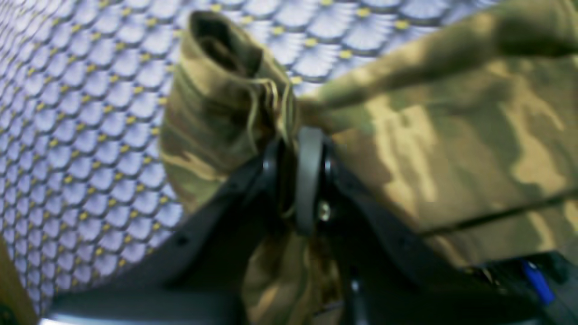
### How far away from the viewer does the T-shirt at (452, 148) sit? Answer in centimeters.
13.5

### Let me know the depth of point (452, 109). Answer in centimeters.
13.5

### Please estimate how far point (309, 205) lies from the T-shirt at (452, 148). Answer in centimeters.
9.2

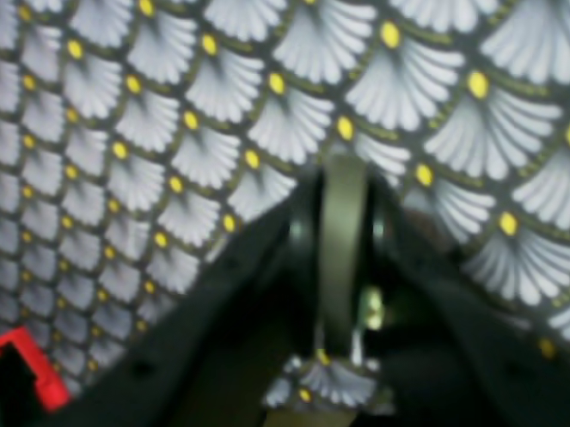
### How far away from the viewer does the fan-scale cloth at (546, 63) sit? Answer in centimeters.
10.3

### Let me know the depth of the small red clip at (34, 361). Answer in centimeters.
29.0

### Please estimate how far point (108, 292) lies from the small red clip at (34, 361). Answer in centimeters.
9.8

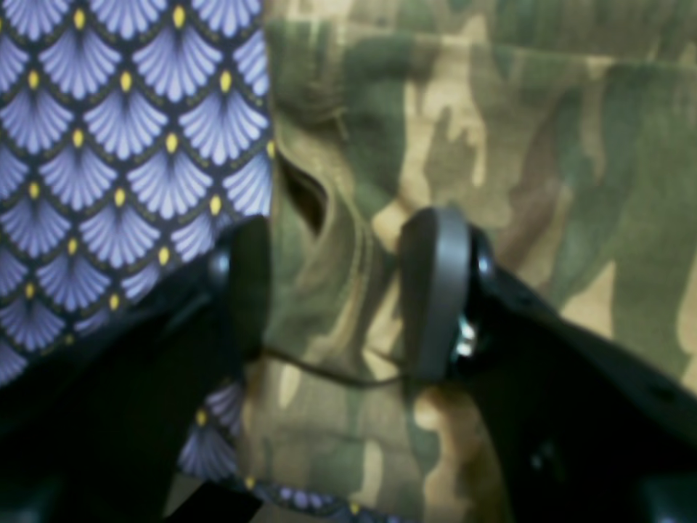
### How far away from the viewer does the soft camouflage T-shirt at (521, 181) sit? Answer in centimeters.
11.3

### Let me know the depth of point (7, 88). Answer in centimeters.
14.3

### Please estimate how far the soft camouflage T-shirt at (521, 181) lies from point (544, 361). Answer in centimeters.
6.1

